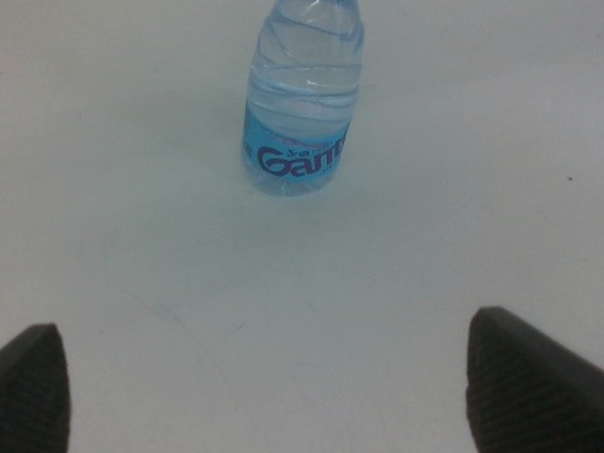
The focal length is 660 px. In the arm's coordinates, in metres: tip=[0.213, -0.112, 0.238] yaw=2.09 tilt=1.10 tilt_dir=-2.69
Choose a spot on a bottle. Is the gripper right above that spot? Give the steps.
Bottle: pixel (304, 71)
Spot straight below the gripper: below the picture
Error right in the picture: about 0.038 m
Error up in the picture: about 0.225 m
Picture right, in the arm's axes = (cos(yaw), sin(yaw)) = (cos(2.09), sin(2.09)) = (-0.496, 0.868)
Picture up, in the arm's axes = (-sin(yaw), cos(yaw)) = (-0.868, -0.496)
Move = error right * picture right + error up * picture up = 0.038 * (-0.496, 0.868) + 0.225 * (-0.868, -0.496) = (-0.214, -0.079) m
Goal = tip + move = (0.213, -0.112) + (-0.214, -0.079) = (-0.001, -0.191) m
Distance to move = sqrt((-0.214)^2 + (-0.079)^2) = 0.228 m
Lined up (within 0.02 m)? 0.228 >= 0.02, so no
